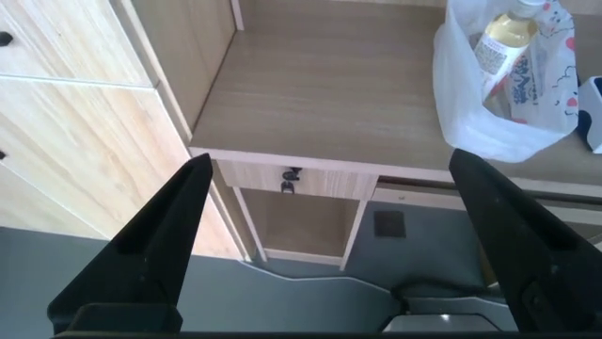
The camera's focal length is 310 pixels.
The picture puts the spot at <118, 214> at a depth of 82.4 centimeters.
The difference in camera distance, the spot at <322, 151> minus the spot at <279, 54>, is -13.4 centimeters.
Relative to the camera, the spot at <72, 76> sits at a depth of 41.7 centimeters.
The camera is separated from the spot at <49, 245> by 114.7 centimeters.
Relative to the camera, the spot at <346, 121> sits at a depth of 52.4 centimeters.
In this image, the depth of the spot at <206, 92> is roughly 56.0 centimeters.
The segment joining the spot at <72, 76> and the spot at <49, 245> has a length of 103.7 centimeters.
